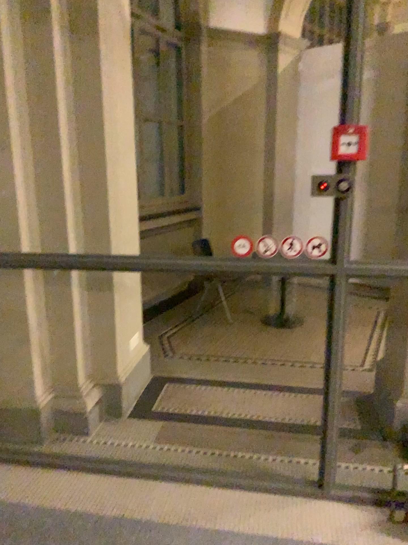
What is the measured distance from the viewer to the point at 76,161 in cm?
267

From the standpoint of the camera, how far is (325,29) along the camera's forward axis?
1.79m

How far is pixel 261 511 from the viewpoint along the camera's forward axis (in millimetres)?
2111

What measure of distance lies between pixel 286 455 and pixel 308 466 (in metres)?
0.13

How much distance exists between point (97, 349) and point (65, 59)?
5.66ft

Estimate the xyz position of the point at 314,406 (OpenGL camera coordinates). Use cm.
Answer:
(72, -90, -289)

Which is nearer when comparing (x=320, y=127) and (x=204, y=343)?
(x=320, y=127)

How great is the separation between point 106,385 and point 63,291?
0.69 metres

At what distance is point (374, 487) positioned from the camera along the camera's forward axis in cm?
229

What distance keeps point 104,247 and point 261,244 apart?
120cm

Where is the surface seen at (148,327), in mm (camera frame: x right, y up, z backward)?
(-553, -623, -4586)

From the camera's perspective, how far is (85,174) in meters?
2.70

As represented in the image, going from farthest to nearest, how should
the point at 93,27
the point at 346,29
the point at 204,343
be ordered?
the point at 204,343
the point at 93,27
the point at 346,29

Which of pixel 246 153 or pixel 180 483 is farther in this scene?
pixel 180 483

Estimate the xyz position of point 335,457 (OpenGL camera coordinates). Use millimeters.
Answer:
(734, -1056, -2494)

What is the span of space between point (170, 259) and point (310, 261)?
0.65m

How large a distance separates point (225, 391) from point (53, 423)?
1.17 meters

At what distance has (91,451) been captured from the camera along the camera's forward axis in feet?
8.26

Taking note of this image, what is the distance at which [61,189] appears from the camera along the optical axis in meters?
2.62

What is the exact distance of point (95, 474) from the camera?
2379 mm

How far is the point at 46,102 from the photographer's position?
2484 millimetres

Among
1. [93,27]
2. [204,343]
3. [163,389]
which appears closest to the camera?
[93,27]
